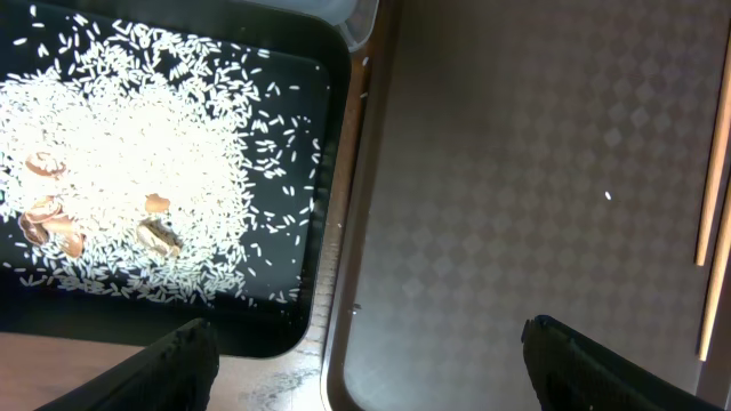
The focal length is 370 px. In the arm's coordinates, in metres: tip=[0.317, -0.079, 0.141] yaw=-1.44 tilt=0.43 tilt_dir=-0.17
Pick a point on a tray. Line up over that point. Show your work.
Tray: pixel (259, 325)
Spot straight below the gripper: (336, 247)
Gap right in the image ≈ -0.048 m
Gap up in the image ≈ -0.049 m
Image right, in the arm's axes = (cos(yaw), sin(yaw)) = (cos(-1.44), sin(-1.44)) = (0.130, -0.991)
Image up, in the arm's axes = (-sin(yaw), cos(yaw)) = (0.991, 0.130)
Move = gap right × image right + gap up × image up = -0.048 × (0.130, -0.991) + (-0.049) × (0.991, 0.130) = (-0.055, 0.041) m
New position = tip + move = (0.317, -0.079) + (-0.055, 0.041) = (0.262, -0.038) m
Distance to move = √((-0.055)² + 0.041²) = 0.069 m
Lined up already (within 0.02 m)? 0.069 ≥ 0.02, so no
